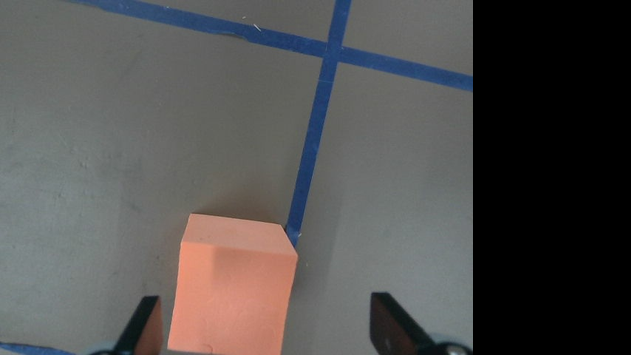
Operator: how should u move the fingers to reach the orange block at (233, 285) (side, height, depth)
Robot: Left: 15mm; up: 2mm; forward: 15mm.
